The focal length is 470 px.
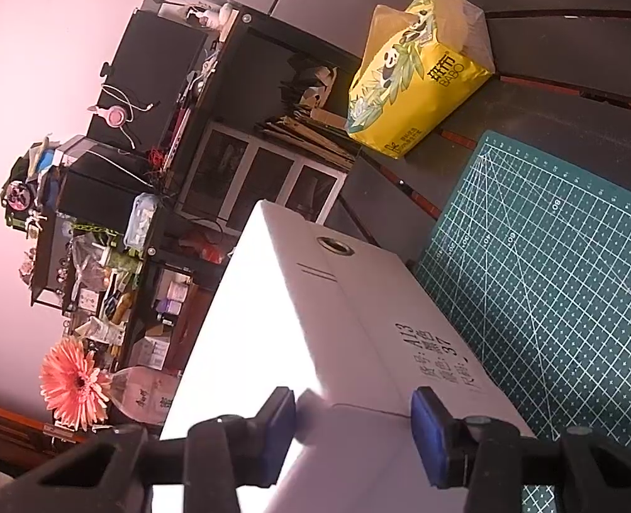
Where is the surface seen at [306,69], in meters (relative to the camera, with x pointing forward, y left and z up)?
(1.902, 0.051, 0.802)

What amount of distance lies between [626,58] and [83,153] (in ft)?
6.547

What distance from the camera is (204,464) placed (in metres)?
0.075

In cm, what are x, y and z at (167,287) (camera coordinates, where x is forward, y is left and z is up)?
(202.2, 66.2, -13.0)

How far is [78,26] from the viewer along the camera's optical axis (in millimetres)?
1721

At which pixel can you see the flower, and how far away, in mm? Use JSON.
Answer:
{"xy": [74, 388], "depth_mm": 457}

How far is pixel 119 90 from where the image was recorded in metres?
1.807

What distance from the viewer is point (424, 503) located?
133 millimetres

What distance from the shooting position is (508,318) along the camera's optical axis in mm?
235

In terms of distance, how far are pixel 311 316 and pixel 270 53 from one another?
203.3 centimetres

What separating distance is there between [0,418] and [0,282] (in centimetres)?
72.7

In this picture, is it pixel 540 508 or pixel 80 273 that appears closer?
pixel 540 508

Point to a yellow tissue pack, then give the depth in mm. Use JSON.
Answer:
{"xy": [420, 79], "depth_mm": 338}

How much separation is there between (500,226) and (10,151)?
2344mm

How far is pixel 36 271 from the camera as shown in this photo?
2.065 m

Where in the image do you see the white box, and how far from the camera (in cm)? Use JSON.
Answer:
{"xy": [294, 325], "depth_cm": 16.7}

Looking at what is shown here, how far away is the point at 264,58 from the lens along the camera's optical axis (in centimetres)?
197.1

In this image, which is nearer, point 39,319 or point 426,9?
point 426,9

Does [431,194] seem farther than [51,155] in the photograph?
No

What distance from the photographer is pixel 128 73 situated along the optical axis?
1.796m
